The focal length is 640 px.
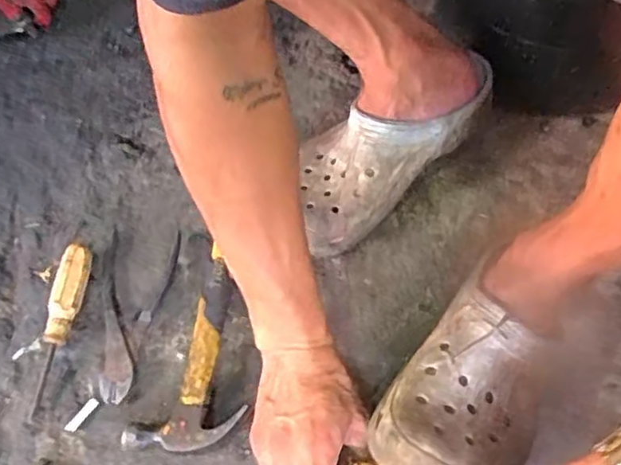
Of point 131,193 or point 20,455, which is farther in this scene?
point 131,193

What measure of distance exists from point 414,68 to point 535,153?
0.184 m

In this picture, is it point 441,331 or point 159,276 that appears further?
point 159,276

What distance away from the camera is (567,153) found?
663mm

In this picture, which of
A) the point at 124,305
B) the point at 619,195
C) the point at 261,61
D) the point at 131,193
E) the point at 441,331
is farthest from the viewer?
the point at 131,193

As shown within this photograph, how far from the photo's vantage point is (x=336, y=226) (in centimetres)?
60.3

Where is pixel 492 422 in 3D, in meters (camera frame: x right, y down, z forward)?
(0.130, 0.136, 0.454)

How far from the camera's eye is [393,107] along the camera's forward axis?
0.585m

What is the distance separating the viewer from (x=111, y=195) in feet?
2.226

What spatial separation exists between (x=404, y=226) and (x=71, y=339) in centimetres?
33.4

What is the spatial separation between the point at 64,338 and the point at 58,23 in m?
0.431

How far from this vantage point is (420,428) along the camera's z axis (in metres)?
0.428

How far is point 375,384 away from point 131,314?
23.7 centimetres

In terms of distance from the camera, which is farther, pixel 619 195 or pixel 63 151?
pixel 63 151

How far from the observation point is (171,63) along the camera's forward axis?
370 mm

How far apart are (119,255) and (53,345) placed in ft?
0.342

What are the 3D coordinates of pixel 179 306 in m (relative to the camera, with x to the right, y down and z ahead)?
(-0.124, 0.070, 0.611)

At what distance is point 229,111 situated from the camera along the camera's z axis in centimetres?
39.4

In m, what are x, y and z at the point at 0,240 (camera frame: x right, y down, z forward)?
(-0.322, 0.009, 0.675)

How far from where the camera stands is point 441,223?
0.637m

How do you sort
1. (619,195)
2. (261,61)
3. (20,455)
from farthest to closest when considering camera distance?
(20,455), (261,61), (619,195)

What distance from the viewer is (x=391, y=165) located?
1.981ft

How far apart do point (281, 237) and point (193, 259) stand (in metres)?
0.209
